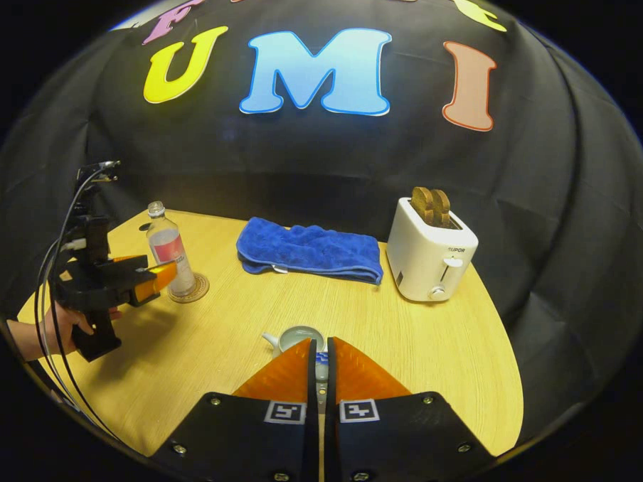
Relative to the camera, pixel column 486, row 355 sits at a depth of 26 cm.
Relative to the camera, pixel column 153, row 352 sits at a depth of 25 cm.
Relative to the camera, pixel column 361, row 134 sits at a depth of 47 cm.
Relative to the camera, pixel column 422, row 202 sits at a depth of 42 cm.
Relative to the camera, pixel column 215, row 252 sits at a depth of 53 cm.
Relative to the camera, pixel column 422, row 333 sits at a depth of 34 cm.
